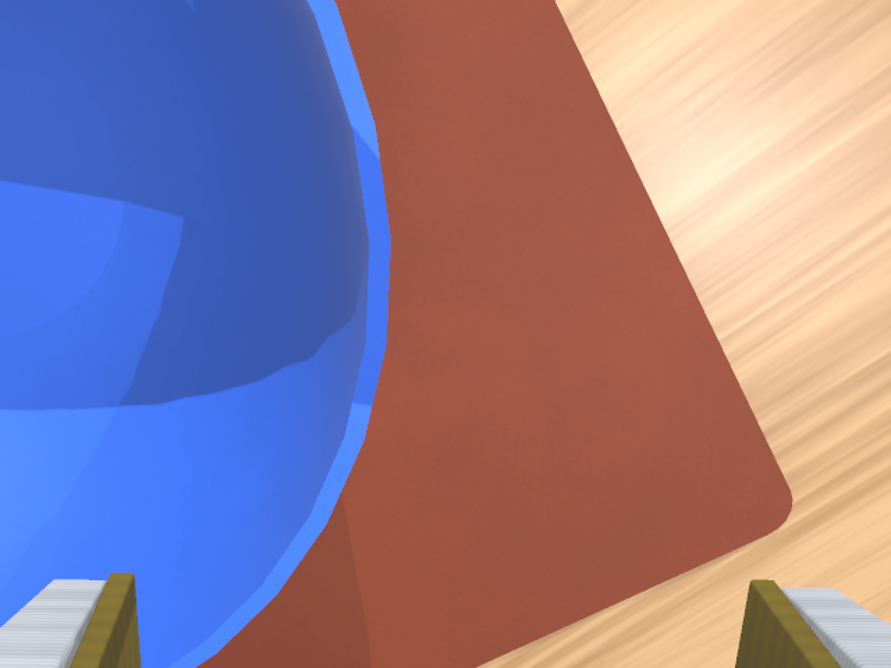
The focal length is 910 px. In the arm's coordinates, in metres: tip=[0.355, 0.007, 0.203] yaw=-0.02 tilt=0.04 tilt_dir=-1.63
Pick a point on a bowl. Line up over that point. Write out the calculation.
Bowl: at (48, 315)
Spot straight below the gripper: (388, 279)
Gap right in the image ~ -0.076 m
Gap up in the image ~ -0.008 m
Image right, in the arm's axes = (cos(yaw), sin(yaw)) = (cos(-0.02), sin(-0.02)) = (1.000, -0.020)
Image up, in the arm's axes = (-sin(yaw), cos(yaw)) = (0.020, 1.000)
Move = gap right * image right + gap up * image up = -0.076 * (1.000, -0.020) + (-0.008) * (0.020, 1.000) = (-0.076, -0.006) m
Goal = tip + move = (0.355, 0.007) + (-0.076, -0.006) = (0.279, 0.001) m
Distance to move = sqrt((-0.076)**2 + (-0.006)**2) = 0.076 m
Lined up before the move (within 0.02 m)? 0.076 >= 0.02, so no
